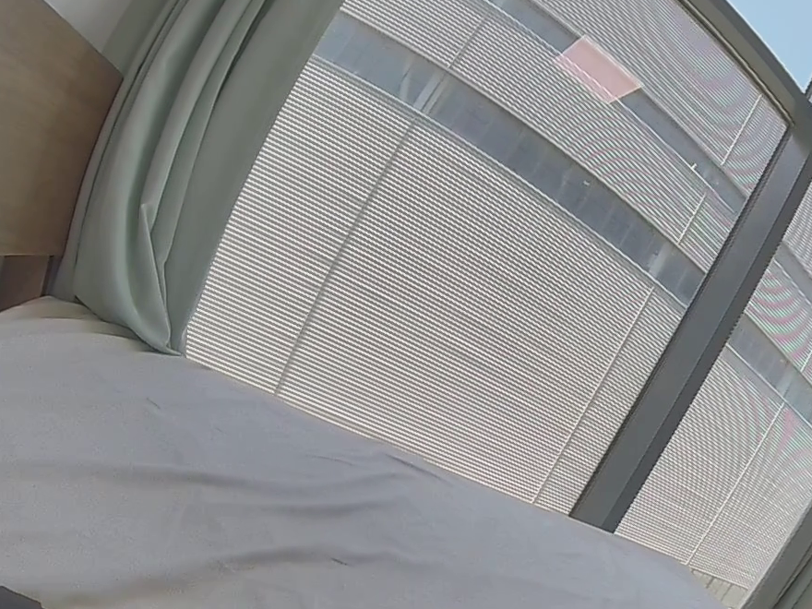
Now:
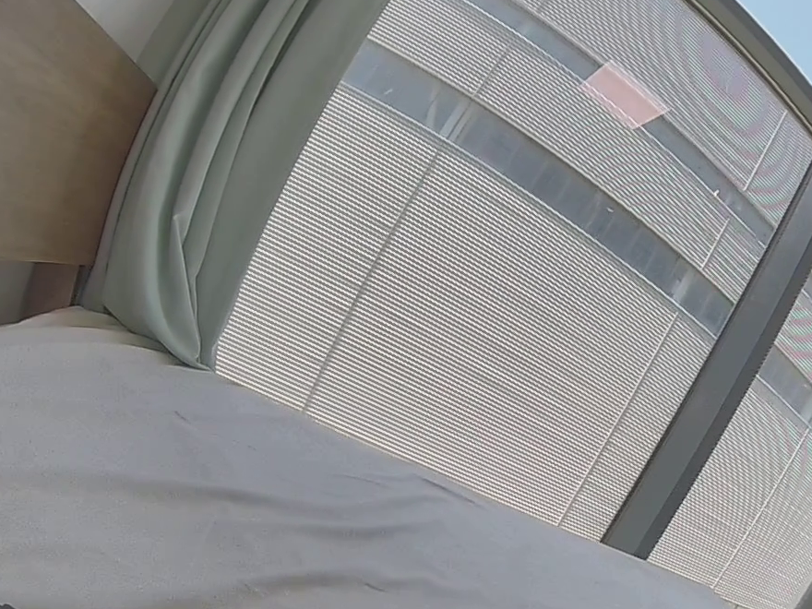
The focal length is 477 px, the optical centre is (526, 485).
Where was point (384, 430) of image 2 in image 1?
[357, 405]
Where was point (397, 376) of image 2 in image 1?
[369, 352]
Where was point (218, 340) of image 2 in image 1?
[186, 323]
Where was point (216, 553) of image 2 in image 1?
[191, 532]
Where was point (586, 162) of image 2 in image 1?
[557, 137]
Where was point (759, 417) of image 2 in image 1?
[733, 389]
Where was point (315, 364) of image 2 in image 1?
[287, 341]
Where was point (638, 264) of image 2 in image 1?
[614, 237]
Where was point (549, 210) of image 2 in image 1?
[519, 186]
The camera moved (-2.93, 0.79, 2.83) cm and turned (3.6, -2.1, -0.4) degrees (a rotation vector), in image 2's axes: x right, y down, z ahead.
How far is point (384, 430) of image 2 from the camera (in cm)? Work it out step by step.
In image 1: (357, 405)
Lens distortion: small
With the camera's turn undone = (357, 405) rotated by (-3.6, 2.1, 0.4) degrees = (378, 435)
Shift in x = 378 − 384 = -6 px, too small to triangulate
Depth ≈ 117.5 cm
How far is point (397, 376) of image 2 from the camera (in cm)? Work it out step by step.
In image 1: (369, 352)
Lens distortion: small
With the camera's turn undone = (369, 352) rotated by (-3.6, 2.1, 0.4) degrees = (391, 384)
Shift in y = 384 − 376 = 8 px, too small to triangulate
Depth ≈ 113.9 cm
